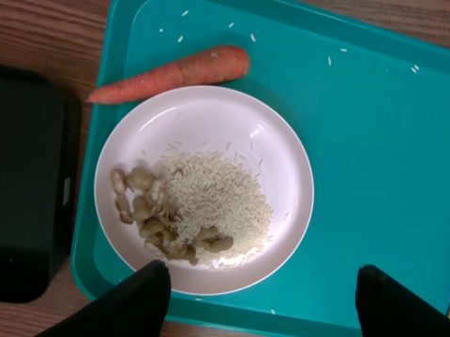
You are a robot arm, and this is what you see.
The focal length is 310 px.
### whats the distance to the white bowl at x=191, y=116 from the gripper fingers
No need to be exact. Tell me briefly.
Around 19 cm to the white bowl.

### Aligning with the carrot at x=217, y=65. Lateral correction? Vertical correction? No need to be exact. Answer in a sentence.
The move is 4 cm left and 4 cm up.

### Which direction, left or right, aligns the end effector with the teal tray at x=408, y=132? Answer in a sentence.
That's right.

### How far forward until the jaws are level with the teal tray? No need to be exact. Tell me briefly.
20 cm along the approach axis.

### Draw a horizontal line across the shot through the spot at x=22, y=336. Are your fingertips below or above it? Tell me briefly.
The fingertips appear above the spot at x=22, y=336 in the shot.

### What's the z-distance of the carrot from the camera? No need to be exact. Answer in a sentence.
I'd say 23 cm.

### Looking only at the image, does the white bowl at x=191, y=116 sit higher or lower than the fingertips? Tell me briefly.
The white bowl at x=191, y=116 is higher in the image.

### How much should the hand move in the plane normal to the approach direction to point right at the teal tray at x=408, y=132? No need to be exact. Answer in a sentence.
The in-plane displacement from the gripper axis to the teal tray at x=408, y=132 amounts to 14 cm right and 2 cm down.

